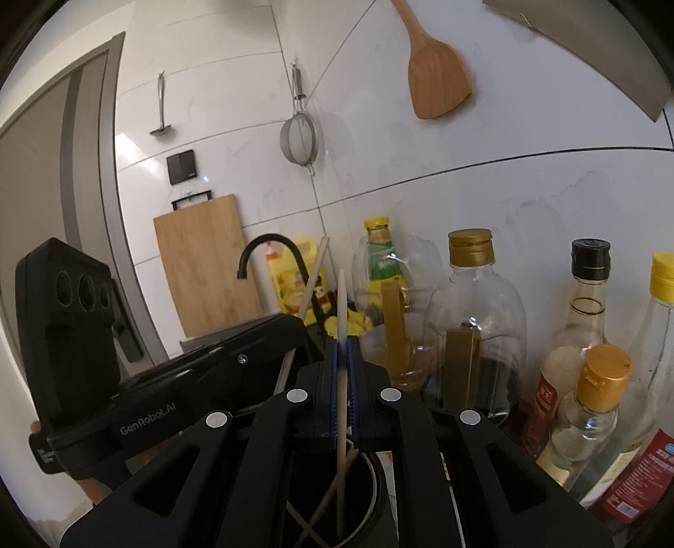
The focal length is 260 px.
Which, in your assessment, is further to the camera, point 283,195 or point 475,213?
point 283,195

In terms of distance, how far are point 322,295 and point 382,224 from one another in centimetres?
37.6

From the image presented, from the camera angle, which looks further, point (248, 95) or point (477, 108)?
point (248, 95)

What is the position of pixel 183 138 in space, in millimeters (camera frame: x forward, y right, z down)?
(580, -451, -418)

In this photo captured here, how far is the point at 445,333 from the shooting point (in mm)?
166

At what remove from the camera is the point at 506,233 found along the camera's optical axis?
215 millimetres

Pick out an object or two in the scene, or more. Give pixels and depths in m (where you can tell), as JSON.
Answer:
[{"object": "dark holder", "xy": [377, 489], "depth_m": 0.099}, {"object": "pale chopstick", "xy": [342, 304]}]

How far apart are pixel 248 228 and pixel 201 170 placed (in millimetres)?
225

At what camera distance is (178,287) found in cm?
63.4

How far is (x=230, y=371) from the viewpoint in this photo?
10.8 cm

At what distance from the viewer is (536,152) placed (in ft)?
0.499

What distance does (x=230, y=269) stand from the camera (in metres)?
0.680

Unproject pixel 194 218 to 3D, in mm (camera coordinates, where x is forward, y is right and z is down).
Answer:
(623, -390, -168)

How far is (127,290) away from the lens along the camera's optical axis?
0.603 metres

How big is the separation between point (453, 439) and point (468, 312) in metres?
0.120

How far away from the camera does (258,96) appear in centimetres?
63.0

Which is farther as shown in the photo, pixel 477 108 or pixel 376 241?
pixel 376 241

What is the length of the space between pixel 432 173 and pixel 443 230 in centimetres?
7.4
